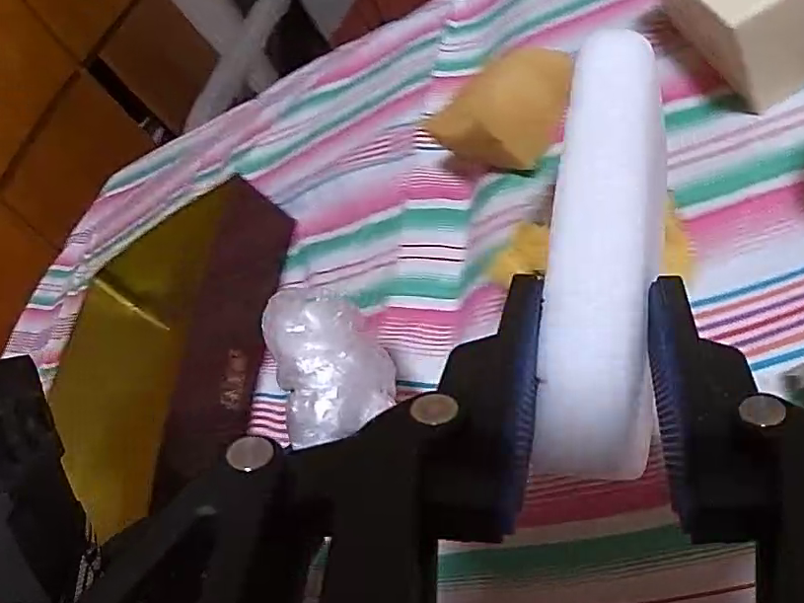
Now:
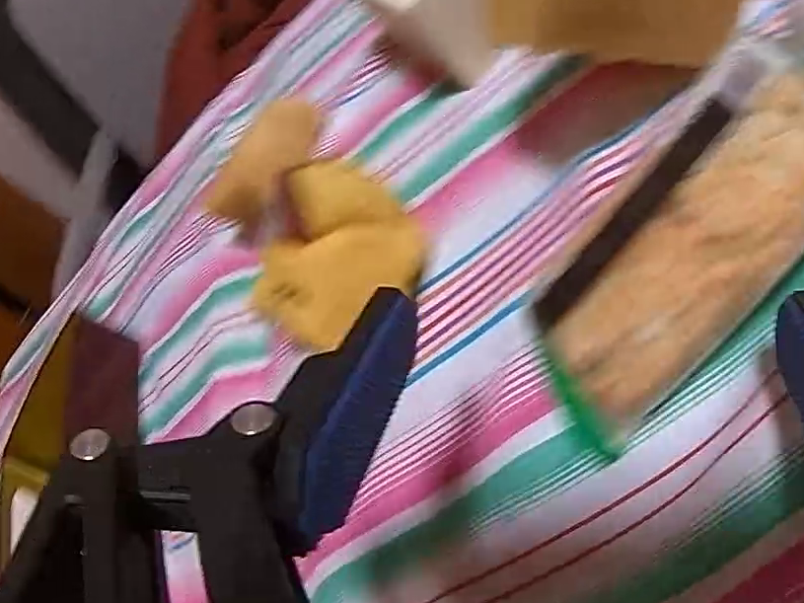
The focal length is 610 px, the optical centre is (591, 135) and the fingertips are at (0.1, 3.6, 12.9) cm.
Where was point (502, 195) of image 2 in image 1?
[781, 245]
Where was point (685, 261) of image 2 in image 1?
out of view
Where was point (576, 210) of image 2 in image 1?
out of view
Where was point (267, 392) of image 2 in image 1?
[452, 338]
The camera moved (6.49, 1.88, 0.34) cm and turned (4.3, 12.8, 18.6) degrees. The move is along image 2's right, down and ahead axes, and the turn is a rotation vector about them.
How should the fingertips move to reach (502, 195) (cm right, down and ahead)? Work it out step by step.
Same point in image 1: (781, 245)
Lens distortion: small
Without the rotation = (781, 245) rotated by (-4.3, -12.8, -18.6) degrees = (674, 243)
Shift in x = 674 - 502 = 172 px
Pixels from centre = 674 - 591 = 83 px
Depth = (focal length * move right - pixels from centre * move ahead) / shift = (610 * 6.49 - 83 * 0.34) / 172 = (3958.9 - 28.22) / 172 = 3930.68 / 172 = 22.9 cm
Right of the camera = (x - centre x) * depth / focal length = (502 - 591) * 22.9 / 610 = -3.3 cm
Down from the camera = (y - centre y) * depth / focal length = (195 - 135) * 22.9 / 610 = 2.3 cm
From the fingertips = (right, down, depth) - fingertips = (-3.3, 2.3, 22.9) - (0.1, 3.6, 12.9) = (-3.4, -1.3, 10.0) cm
Would the fingertips close on that exact spot? no
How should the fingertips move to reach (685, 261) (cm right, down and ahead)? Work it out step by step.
Same point in image 1: out of view, so can't triangulate
Depth by eye ~ 13.8 cm
Right of the camera = (x - centre x) * depth / focal length = (685 - 591) * 13.8 / 610 = 2.1 cm
Down from the camera = (y - centre y) * depth / focal length = (261 - 135) * 13.8 / 610 = 2.9 cm
From the fingertips = (right, down, depth) - fingertips = (2.1, 2.9, 13.8) - (0.1, 3.6, 12.9) = (2.0, -0.7, 0.9) cm
Would the fingertips close on that exact spot? maybe
